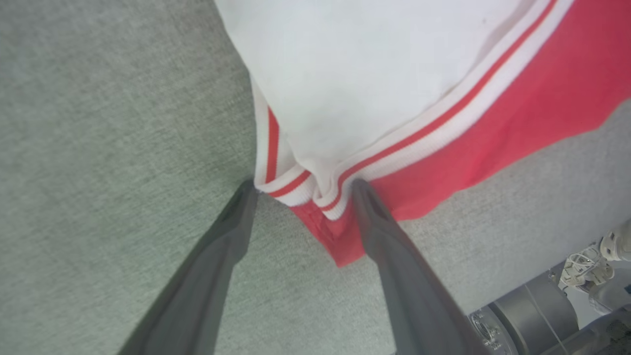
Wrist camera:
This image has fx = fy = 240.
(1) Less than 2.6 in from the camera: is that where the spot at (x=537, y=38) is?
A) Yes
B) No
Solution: B) No
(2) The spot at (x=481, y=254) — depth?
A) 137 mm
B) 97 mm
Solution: A) 137 mm
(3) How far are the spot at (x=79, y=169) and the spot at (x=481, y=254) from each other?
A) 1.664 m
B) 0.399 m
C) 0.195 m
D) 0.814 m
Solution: C) 0.195 m
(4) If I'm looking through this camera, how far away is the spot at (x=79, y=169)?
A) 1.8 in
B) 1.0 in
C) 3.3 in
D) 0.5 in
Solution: C) 3.3 in
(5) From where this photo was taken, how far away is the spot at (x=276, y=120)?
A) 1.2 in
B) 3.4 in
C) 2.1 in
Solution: B) 3.4 in
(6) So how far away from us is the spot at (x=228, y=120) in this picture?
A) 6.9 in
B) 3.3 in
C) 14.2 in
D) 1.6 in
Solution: B) 3.3 in
